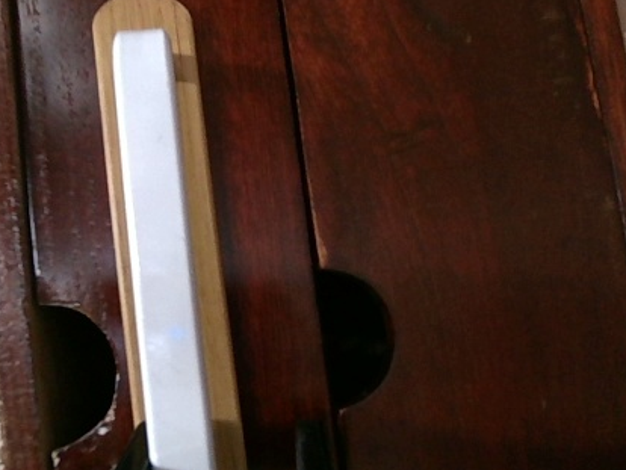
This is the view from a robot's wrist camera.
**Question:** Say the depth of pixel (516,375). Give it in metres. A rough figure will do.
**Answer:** That's 0.18 m.

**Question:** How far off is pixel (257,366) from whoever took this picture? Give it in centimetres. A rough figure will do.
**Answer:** Pixel (257,366) sits about 16 cm away.

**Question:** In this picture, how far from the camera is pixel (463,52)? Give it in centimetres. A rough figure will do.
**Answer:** Roughly 18 cm.

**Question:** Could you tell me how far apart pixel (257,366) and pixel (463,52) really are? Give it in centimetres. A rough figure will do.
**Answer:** Close to 11 cm.

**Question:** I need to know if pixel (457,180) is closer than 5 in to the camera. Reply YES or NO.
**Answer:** NO

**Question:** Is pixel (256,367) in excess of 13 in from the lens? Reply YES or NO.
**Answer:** NO

